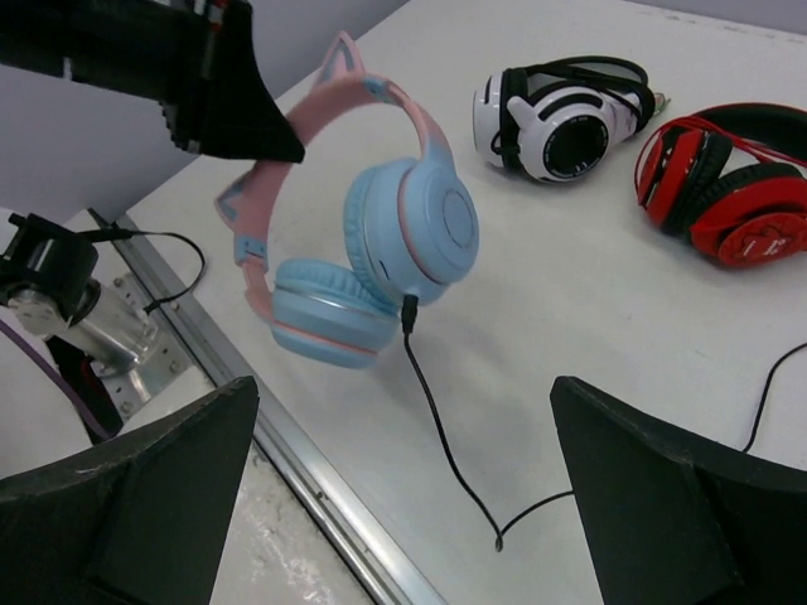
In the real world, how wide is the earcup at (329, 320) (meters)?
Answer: 0.077 m
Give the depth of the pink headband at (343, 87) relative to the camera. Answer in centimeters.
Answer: 35.0 cm
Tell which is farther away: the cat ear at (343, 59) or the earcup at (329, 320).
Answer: The cat ear
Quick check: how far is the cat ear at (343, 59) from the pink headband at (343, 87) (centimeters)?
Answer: 2.1 cm
